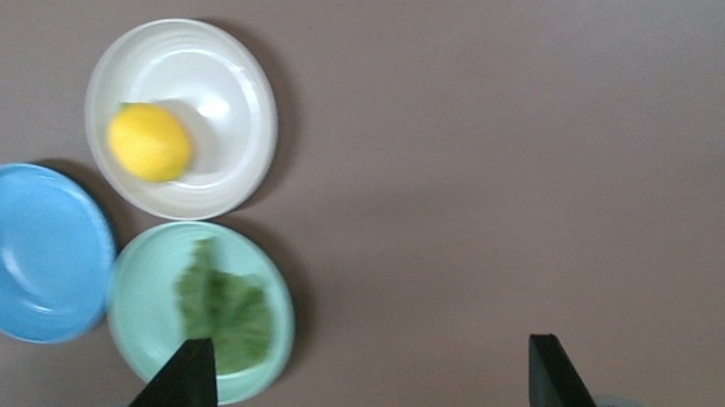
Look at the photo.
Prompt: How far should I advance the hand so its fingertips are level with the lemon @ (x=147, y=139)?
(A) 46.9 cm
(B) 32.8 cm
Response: (B) 32.8 cm

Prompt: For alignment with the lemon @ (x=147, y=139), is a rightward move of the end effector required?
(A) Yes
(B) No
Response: (B) No

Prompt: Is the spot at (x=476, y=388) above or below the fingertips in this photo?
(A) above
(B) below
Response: (B) below

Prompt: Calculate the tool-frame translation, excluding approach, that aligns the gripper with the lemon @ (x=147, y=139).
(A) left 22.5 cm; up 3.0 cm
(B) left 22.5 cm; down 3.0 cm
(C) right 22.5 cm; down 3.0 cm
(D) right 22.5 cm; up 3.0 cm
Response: (A) left 22.5 cm; up 3.0 cm

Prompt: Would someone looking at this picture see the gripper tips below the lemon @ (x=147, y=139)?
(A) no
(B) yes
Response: (B) yes

